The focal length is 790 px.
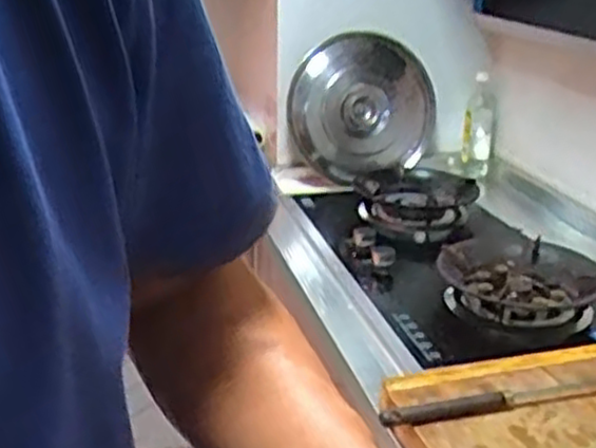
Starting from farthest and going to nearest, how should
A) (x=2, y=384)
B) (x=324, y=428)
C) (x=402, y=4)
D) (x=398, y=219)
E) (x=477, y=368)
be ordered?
(x=402, y=4)
(x=398, y=219)
(x=477, y=368)
(x=324, y=428)
(x=2, y=384)

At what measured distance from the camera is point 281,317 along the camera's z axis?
16.71 inches

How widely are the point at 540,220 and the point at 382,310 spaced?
0.592 meters

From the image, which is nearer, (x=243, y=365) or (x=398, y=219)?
(x=243, y=365)

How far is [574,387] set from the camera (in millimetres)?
935

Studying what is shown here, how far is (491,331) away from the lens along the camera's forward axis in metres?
1.151

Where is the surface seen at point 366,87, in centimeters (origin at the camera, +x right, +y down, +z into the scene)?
(14.2, -28.3, 163.0)

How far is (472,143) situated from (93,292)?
1552 millimetres

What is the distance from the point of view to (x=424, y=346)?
41.56 inches

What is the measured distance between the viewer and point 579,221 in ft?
4.958

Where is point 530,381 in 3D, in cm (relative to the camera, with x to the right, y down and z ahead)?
(27.5, 18.7, 94.1)

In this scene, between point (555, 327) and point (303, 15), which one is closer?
point (555, 327)

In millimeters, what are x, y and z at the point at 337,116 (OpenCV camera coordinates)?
(82, -224, 1649)

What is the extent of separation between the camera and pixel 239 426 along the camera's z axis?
38.7 centimetres

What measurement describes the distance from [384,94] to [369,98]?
1.37 inches

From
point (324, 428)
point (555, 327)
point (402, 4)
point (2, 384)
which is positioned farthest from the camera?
point (402, 4)

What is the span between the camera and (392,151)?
5.444 ft

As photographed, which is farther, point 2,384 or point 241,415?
point 241,415

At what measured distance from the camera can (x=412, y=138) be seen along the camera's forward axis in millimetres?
1675

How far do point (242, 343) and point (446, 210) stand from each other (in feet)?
3.861

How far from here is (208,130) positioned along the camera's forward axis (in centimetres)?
36.4

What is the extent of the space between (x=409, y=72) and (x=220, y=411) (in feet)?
4.550

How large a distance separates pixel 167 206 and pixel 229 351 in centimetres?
8.8
